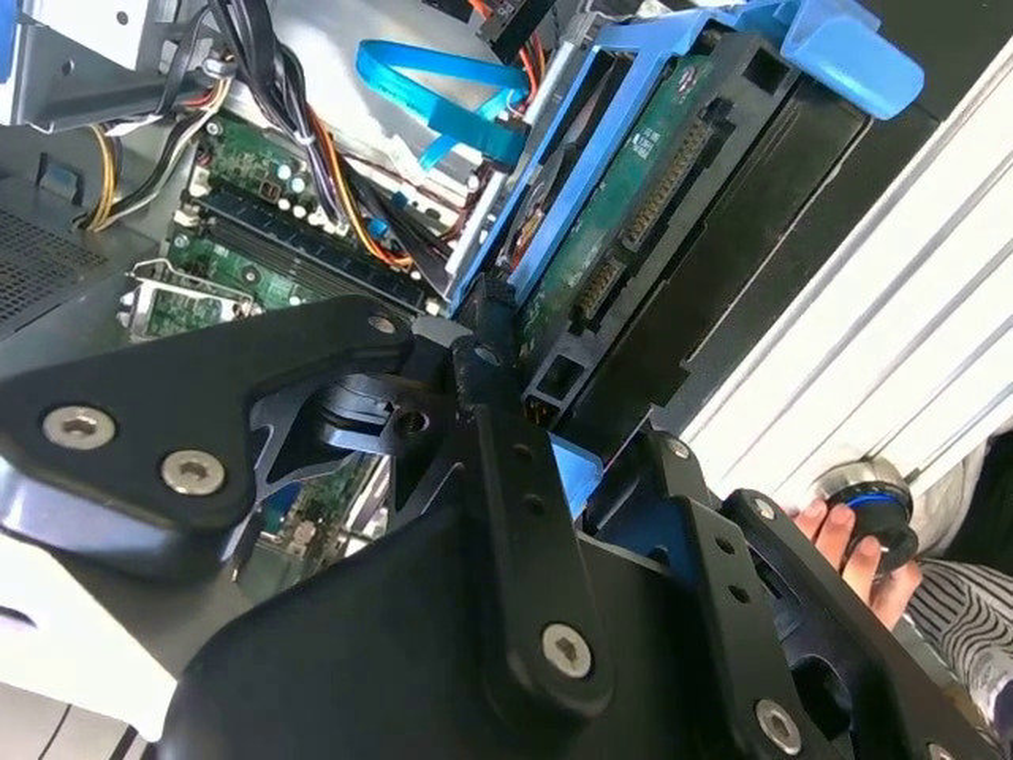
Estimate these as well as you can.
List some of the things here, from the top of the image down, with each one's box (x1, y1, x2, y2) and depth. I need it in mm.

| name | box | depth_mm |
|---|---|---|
| black wire bundle | [209, 0, 342, 220] | 264 |
| black wire bundle | [152, 8, 209, 117] | 259 |
| blue flat cable | [356, 40, 527, 168] | 173 |
| blue flat cable | [418, 90, 524, 171] | 288 |
| black wire bundle | [111, 112, 203, 217] | 334 |
| green computer motherboard | [130, 117, 380, 600] | 451 |

